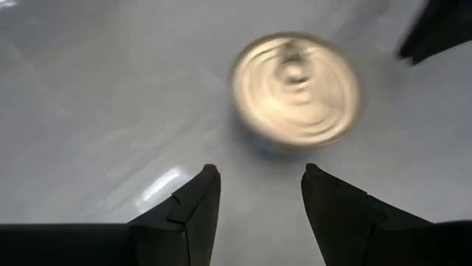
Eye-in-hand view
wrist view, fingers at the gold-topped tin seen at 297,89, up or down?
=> up
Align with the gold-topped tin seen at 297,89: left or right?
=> right
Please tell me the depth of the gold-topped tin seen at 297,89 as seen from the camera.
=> about 155 millimetres
